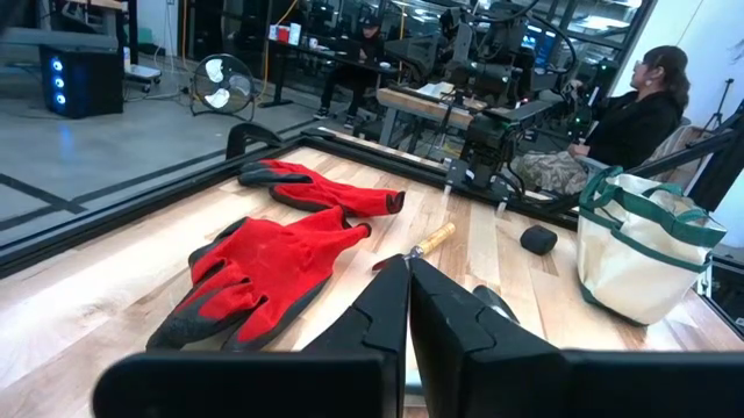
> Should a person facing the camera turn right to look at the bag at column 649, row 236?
no
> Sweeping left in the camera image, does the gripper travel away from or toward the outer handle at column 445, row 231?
away from
